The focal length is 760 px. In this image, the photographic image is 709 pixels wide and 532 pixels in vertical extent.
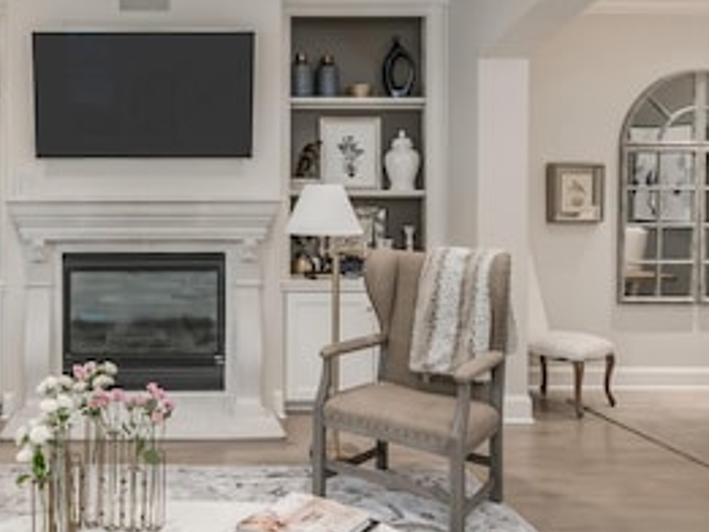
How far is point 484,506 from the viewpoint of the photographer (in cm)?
367

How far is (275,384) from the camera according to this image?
16.0 ft

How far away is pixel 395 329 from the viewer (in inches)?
154

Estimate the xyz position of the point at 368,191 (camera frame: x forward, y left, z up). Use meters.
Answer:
(5.11, -0.05, 0.49)

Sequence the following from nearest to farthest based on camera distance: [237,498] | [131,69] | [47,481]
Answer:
[47,481]
[237,498]
[131,69]

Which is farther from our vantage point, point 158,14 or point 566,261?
point 566,261

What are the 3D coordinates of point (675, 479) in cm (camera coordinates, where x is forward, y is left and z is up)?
(428, -144, -99)

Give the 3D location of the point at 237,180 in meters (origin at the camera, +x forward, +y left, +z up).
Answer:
(4.56, 0.72, 0.52)

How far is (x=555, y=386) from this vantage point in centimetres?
589

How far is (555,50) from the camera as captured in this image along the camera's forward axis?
578cm

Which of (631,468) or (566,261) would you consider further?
(566,261)

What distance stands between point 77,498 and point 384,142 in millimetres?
3709

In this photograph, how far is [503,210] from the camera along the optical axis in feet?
16.0

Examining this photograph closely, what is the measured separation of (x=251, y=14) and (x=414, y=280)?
189cm

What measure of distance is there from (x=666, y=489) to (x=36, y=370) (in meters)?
3.26

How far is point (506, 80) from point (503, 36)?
0.39 m

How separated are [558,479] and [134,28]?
129 inches

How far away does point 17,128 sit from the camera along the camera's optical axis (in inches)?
165

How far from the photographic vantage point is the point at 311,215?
155 inches

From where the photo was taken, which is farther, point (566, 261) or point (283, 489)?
point (566, 261)

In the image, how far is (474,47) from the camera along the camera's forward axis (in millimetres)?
4793

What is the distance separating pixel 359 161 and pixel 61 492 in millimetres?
3594

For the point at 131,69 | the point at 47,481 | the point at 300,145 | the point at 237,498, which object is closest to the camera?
the point at 47,481
